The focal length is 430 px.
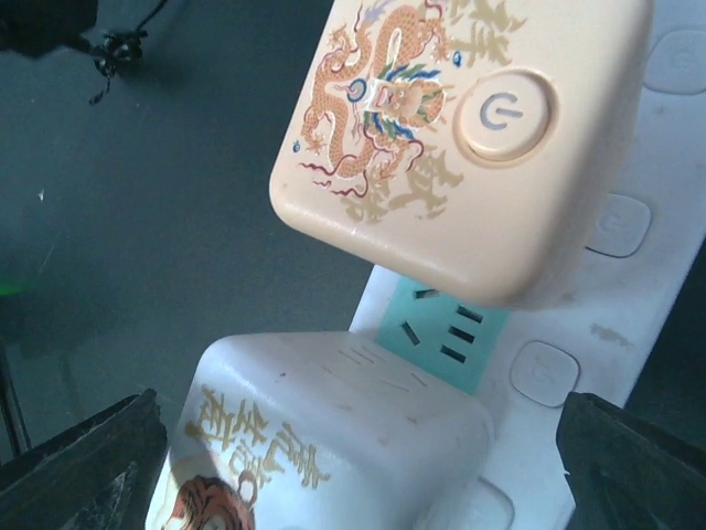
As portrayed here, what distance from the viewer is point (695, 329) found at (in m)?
0.119

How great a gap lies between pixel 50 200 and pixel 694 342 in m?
0.385

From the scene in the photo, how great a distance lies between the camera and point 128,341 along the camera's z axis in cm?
25.3

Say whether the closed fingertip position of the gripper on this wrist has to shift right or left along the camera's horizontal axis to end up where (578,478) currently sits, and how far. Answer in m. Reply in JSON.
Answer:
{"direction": "right", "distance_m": 0.044}

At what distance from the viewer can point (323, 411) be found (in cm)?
8.0

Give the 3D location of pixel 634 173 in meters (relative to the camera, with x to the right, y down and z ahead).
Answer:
(0.072, -0.023, 0.108)

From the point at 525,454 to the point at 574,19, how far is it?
101 millimetres

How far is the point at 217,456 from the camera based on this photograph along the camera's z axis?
89mm

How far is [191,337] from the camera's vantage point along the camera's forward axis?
0.225 metres

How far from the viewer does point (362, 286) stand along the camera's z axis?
175 millimetres

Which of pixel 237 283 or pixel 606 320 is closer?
pixel 606 320

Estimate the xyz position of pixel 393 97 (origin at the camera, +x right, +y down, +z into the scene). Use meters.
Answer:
(0.008, -0.030, 0.076)

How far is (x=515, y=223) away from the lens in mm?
65

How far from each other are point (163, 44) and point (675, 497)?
31.0 cm

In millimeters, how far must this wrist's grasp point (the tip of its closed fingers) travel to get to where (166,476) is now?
46

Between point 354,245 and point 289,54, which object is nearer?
point 354,245

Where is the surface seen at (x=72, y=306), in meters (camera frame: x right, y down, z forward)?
(-0.187, 0.027, 0.289)

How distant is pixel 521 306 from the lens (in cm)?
7.6

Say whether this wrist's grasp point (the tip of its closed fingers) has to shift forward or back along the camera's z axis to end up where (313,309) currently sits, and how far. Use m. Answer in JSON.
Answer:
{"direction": "forward", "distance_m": 0.091}

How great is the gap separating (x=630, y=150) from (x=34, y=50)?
211 millimetres

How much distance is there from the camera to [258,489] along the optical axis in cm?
8.2

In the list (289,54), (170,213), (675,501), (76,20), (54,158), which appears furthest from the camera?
(54,158)

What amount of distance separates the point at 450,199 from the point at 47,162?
365 millimetres

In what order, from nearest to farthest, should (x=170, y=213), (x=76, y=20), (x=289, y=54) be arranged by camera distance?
(x=76, y=20) → (x=289, y=54) → (x=170, y=213)

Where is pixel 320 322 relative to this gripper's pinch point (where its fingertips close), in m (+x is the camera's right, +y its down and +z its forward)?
(-0.015, -0.009, 0.088)

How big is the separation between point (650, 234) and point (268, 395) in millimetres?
98

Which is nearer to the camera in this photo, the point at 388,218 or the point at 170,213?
the point at 388,218
